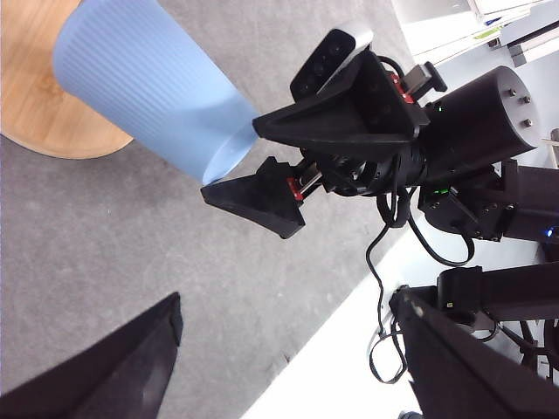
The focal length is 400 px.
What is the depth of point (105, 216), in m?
0.349
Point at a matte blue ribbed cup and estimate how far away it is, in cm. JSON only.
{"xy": [123, 57], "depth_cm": 18.6}
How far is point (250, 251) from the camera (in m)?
0.447
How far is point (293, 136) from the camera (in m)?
0.200
